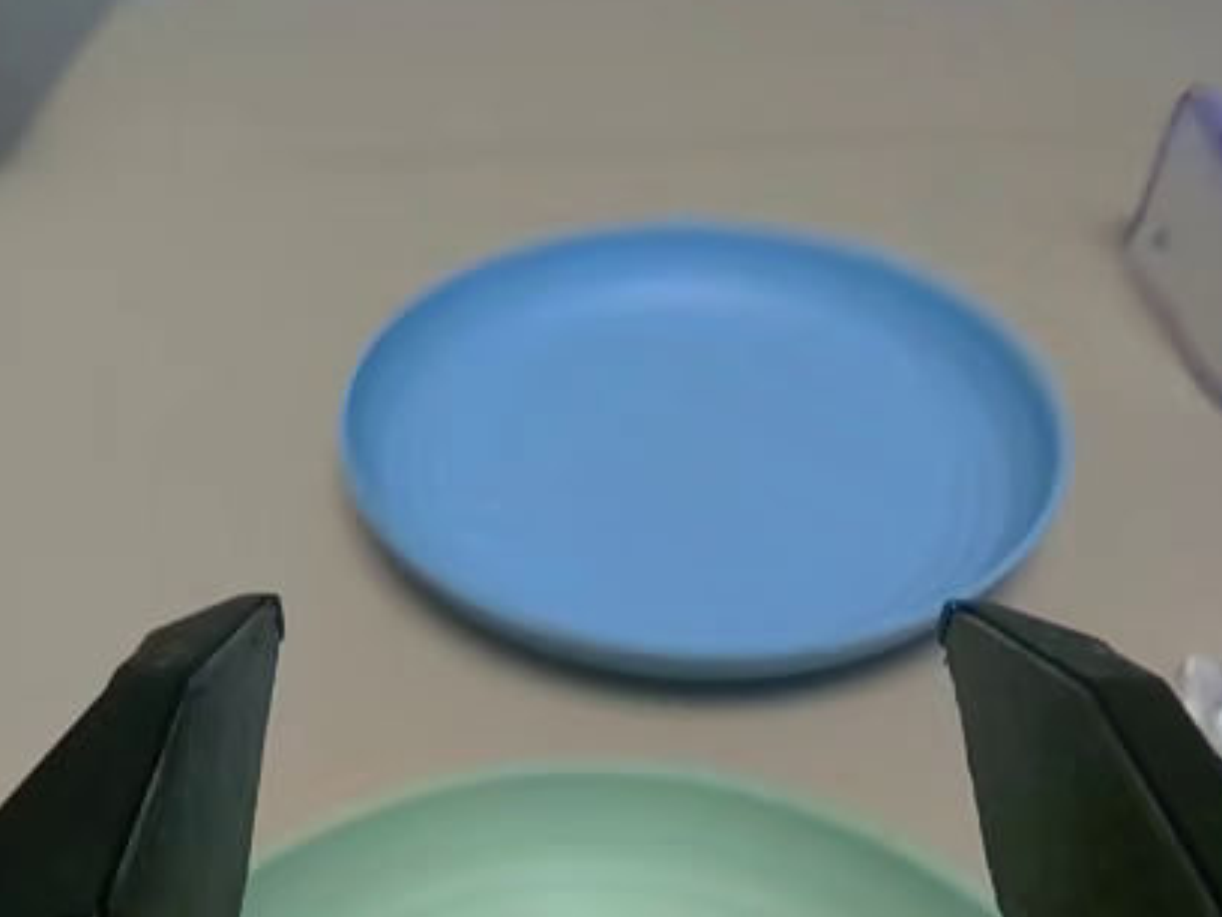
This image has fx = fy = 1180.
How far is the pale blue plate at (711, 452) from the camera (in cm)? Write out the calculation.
Actual size ≈ 18.7 cm
Edges: (345, 452), (1067, 452)
Size in the image = 1067 - 345 = 722 px
Depth = focal length · actual size / size in the image = 1180 · 18.7 / 722 = 30.6 cm
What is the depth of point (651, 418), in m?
0.350
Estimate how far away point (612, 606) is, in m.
0.292
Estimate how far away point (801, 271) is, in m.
0.381
